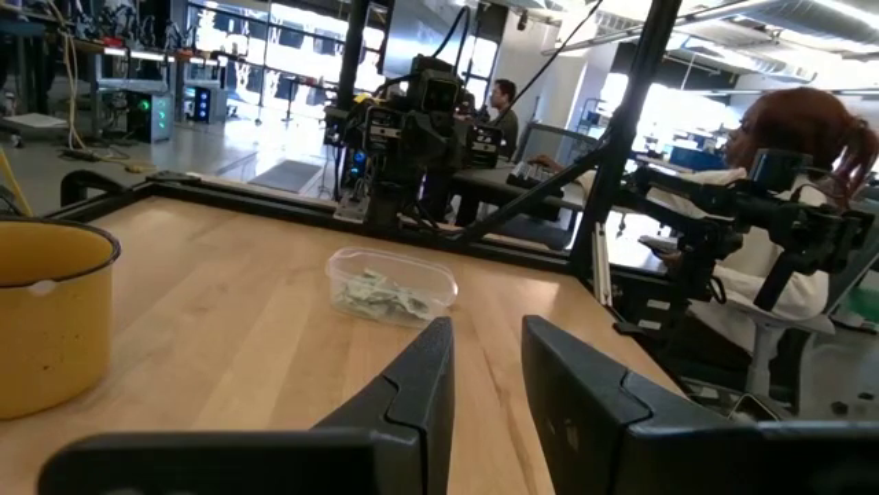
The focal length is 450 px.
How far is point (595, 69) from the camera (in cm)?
450.4
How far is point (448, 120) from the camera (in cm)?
57.1
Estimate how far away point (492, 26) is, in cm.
456.2
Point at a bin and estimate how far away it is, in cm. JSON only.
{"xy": [436, 282], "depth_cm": 54.2}
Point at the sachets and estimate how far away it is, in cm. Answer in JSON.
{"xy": [374, 290], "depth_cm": 47.9}
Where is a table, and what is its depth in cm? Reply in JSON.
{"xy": [536, 330], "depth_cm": 9.6}
